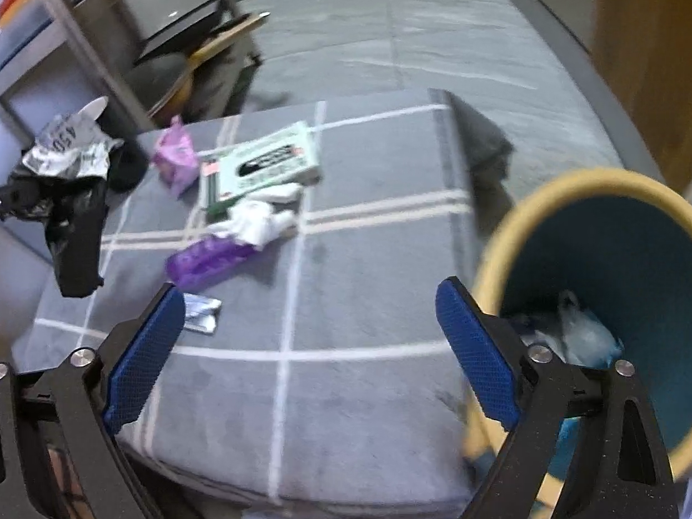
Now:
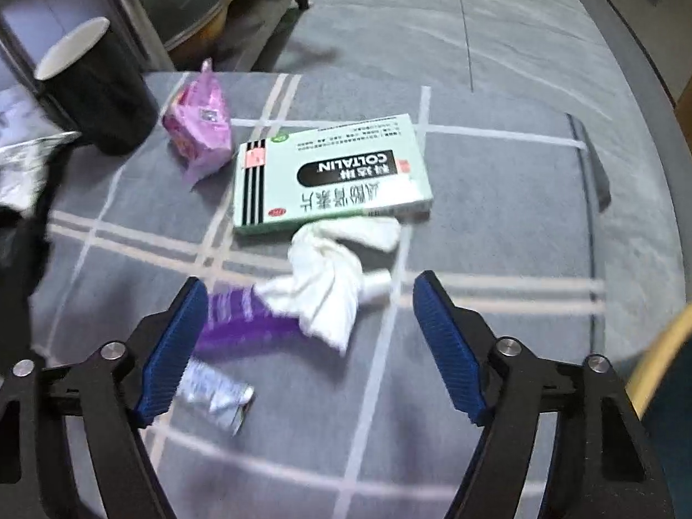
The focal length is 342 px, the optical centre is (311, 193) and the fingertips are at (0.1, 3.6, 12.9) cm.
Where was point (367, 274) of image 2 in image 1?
[277, 213]
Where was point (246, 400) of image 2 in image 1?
[216, 308]
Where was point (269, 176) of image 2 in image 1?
[221, 177]
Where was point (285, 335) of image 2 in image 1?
[235, 260]
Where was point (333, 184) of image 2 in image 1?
[258, 171]
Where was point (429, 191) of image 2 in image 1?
[315, 161]
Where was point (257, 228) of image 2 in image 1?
[217, 207]
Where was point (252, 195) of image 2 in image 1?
[212, 190]
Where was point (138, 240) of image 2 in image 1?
[145, 238]
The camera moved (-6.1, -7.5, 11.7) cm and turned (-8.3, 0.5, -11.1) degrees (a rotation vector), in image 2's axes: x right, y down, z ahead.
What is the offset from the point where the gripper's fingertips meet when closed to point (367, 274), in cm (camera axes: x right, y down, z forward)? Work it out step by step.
In image 1: (277, 213)
Lens distortion: small
Corrected for the turn = (277, 213) rotated by (8.3, -0.5, 11.1) degrees = (275, 156)
Parallax in y = 156 - 274 = -118 px
Pixels from centre = 156 - 193 = -37 px
Depth = (focal length * move down - pixels from centre * move ahead) / parallax = (342 * (-7.5) - (-37) * 11.7) / (-118) = (-2565 - (-432.9)) / (-118) = -2132.1 / (-118) = 18.1 cm
Right of the camera: about 3.1 cm
Down from the camera: about 4.4 cm
From the fingertips = (right, down, depth) - fingertips = (3.1, 4.4, 18.1) - (0.1, 3.6, 12.9) = (3.0, 0.8, 5.2) cm
Between the fingers? no
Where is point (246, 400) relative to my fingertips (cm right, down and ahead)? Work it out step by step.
In image 1: (216, 308)
Lens distortion: too large to triangulate
Estimated depth: about 16.1 cm
Right of the camera: about -3.6 cm
Down from the camera: about 11.5 cm
From the fingertips = (right, down, depth) - fingertips = (-3.6, 11.5, 16.1) - (0.1, 3.6, 12.9) = (-3.7, 7.9, 3.2) cm
Between the fingers? no
